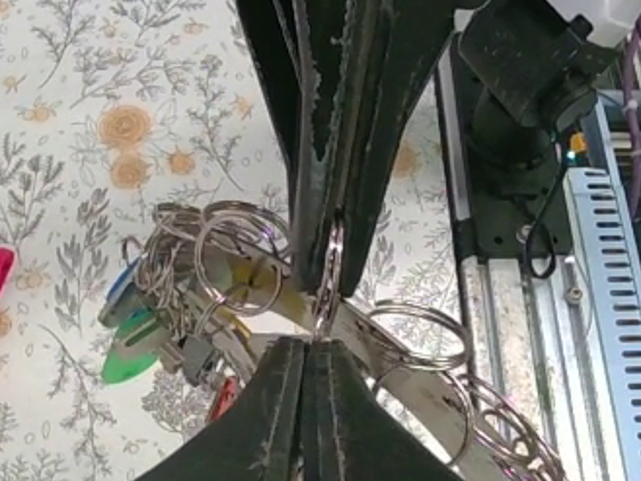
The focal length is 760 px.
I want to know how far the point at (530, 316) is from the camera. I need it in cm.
52.7
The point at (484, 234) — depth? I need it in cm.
54.2
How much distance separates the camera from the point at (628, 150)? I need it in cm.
59.7
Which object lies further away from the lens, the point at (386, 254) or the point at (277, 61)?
point at (386, 254)
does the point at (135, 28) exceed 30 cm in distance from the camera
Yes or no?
yes
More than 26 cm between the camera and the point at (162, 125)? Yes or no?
yes
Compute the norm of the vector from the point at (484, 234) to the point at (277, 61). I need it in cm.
39.7
